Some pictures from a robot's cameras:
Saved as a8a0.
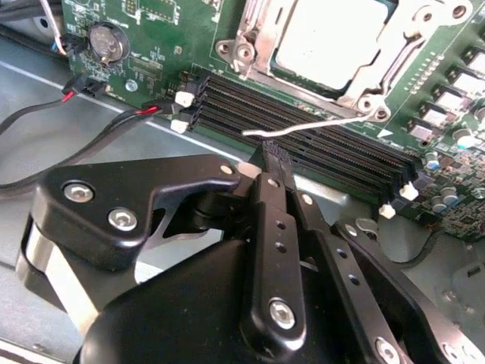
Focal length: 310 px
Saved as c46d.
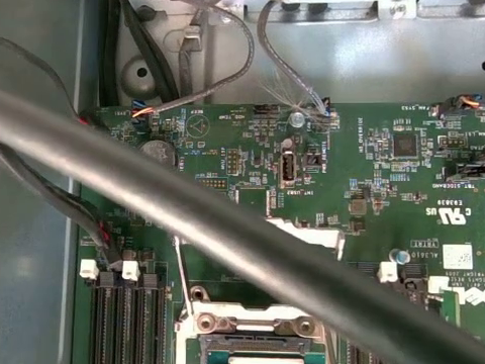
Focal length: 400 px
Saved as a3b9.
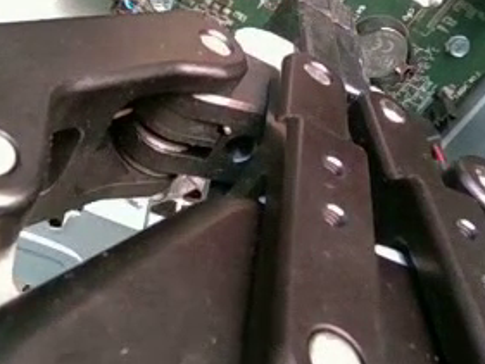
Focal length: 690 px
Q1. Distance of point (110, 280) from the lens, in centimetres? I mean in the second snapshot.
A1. 17.6 cm.

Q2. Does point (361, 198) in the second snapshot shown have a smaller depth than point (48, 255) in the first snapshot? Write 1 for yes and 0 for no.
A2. 0

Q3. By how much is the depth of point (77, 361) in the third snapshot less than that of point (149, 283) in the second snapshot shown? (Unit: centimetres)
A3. 12.2 cm.

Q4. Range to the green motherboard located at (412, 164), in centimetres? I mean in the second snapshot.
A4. 20.1 cm.

